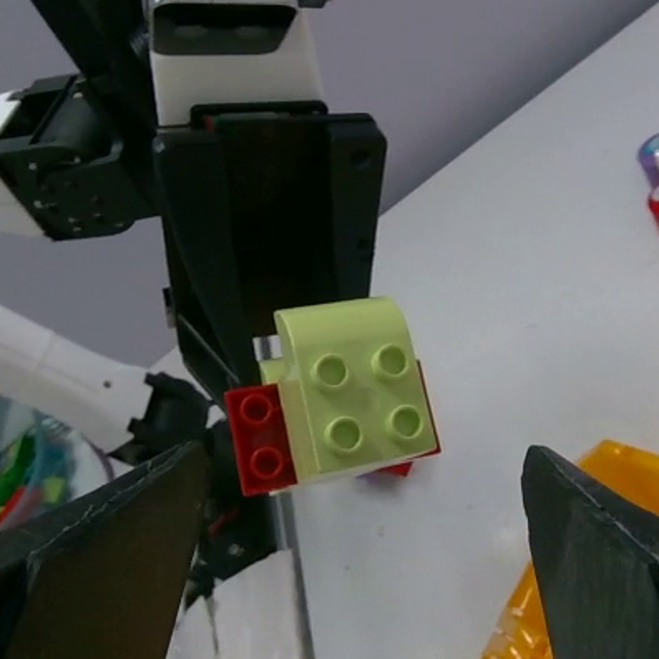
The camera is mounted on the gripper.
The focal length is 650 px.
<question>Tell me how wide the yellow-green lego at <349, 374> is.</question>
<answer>approximately 3.6 cm</answer>
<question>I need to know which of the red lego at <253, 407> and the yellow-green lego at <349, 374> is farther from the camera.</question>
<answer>the red lego</answer>
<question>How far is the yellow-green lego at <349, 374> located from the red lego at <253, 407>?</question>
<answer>approximately 4.5 cm</answer>
